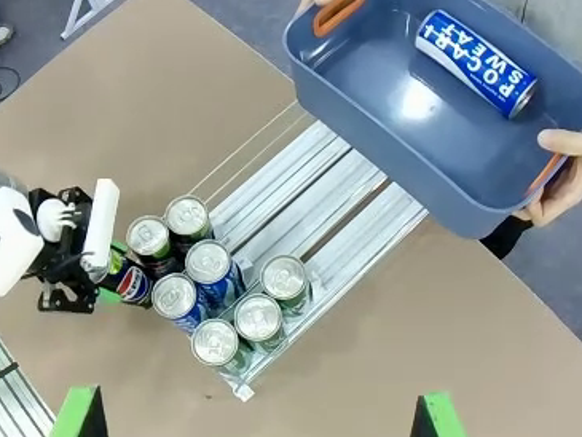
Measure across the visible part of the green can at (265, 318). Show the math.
Actual span ≈ 5.1 cm
Edges: (245, 339), (278, 305)
Span in pixels = √((278 - 245)² + (339 - 305)²) = 47 px
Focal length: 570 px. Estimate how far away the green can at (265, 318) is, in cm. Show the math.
Distance = focal length × actual span / span in pixels = 570 × 5.1 / 47 = 61.9 cm
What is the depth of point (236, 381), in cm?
72.6
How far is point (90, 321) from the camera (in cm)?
79.0
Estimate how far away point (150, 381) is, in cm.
75.2
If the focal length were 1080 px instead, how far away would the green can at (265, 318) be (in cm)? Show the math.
Distance = focal length × actual span / span in pixels = 1080 × 5.1 / 47 = 117.2 cm
